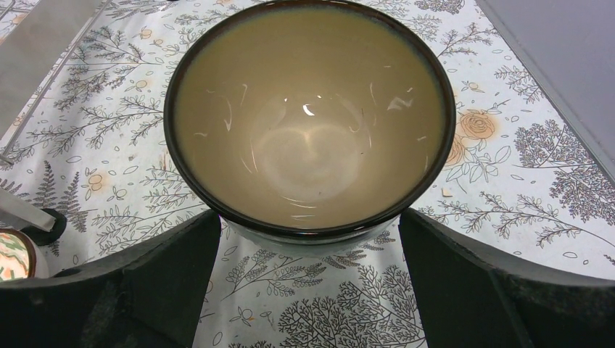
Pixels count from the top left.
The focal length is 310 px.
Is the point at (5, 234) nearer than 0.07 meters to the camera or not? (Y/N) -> N
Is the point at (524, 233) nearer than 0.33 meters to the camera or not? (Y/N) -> Y
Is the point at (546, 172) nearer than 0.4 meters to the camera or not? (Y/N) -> Y
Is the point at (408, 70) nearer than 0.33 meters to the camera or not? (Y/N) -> Y
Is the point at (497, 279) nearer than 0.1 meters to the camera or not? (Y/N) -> Y
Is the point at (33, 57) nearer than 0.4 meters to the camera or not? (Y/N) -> Y
